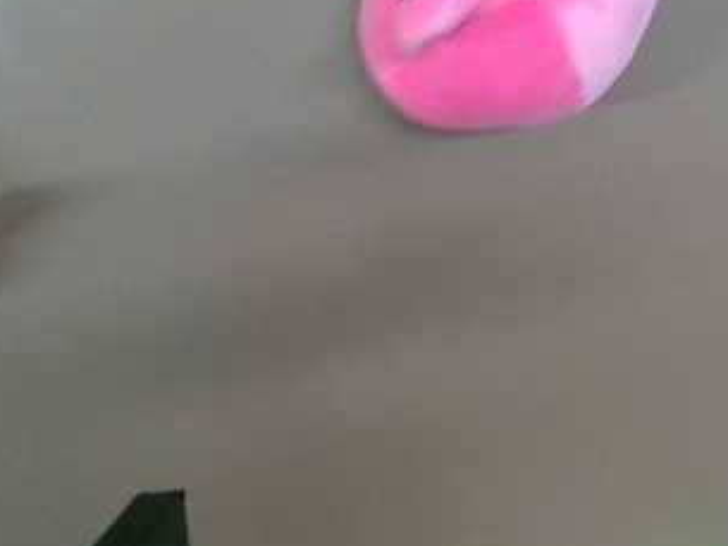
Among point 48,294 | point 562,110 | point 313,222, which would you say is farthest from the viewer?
point 48,294

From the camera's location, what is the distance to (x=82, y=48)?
64.9 centimetres

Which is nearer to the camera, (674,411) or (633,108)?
(633,108)

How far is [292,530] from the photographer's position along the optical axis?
0.753 m

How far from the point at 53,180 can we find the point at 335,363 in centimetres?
23.5

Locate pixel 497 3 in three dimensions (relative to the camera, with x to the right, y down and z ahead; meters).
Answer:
(0.066, -0.134, 0.446)

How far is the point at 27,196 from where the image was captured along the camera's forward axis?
69.2 cm

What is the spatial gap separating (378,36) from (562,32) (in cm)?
10.6

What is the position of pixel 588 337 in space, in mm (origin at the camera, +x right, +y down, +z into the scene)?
(162, 47, 660)

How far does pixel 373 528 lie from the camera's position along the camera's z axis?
2.431ft

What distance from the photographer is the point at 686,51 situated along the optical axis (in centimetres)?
58.0

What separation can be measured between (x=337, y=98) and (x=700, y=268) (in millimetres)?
279

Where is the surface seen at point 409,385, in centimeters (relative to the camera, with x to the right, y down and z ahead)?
(3.5, 8.1, 69.5)

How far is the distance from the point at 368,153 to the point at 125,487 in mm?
325

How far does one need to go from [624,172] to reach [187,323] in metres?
0.331

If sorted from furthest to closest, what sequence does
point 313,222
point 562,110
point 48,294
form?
point 48,294 > point 313,222 > point 562,110

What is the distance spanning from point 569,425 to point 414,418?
0.115 meters

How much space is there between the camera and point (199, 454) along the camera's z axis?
741 mm

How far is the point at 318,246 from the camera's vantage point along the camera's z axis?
67.0 cm

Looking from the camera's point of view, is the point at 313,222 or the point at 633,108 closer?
the point at 633,108

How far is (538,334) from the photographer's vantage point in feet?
2.183

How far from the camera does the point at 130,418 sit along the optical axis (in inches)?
29.11

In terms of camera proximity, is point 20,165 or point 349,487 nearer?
point 20,165
